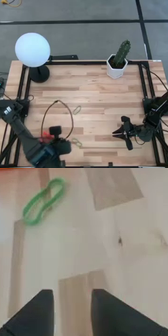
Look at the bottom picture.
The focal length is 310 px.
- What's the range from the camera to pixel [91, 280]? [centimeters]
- Roughly 24.0 cm.
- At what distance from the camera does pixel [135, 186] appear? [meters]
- That's 0.311 m.
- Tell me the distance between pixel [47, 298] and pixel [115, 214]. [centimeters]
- ~20.3 cm
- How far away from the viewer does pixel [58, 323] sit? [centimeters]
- I'd estimate 21.9 cm.
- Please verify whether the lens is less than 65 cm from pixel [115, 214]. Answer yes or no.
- Yes.
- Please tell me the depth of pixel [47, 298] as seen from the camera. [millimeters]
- I'd say 96 mm.
